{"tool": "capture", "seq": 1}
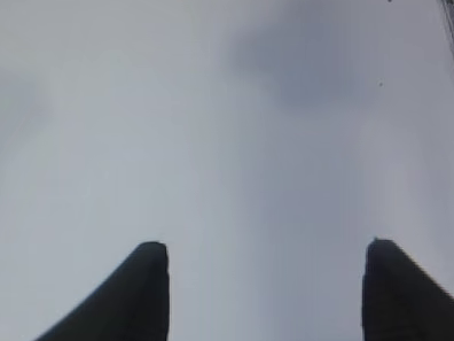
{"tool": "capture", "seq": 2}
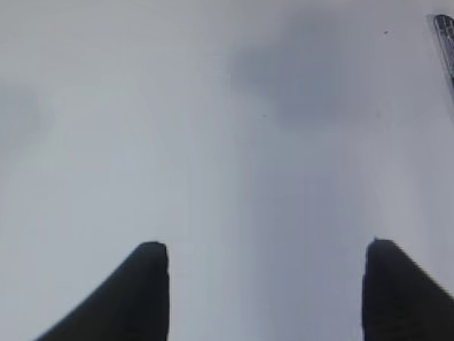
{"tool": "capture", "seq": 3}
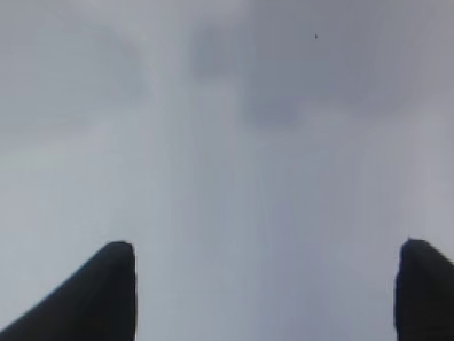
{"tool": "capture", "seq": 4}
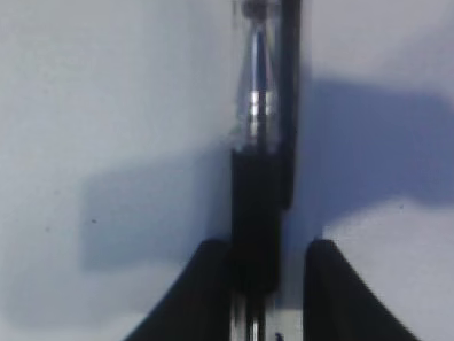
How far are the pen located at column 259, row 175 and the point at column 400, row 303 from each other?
approx. 46 mm
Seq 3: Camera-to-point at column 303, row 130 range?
approx. 245 mm
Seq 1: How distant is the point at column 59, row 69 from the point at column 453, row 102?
approx. 229 mm
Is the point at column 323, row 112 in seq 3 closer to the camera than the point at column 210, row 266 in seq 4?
no
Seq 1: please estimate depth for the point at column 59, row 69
approx. 310 mm
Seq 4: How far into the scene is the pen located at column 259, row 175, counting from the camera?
approx. 113 mm
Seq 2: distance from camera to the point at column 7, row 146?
approx. 313 mm
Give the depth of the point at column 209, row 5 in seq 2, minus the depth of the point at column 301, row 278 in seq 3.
71 mm
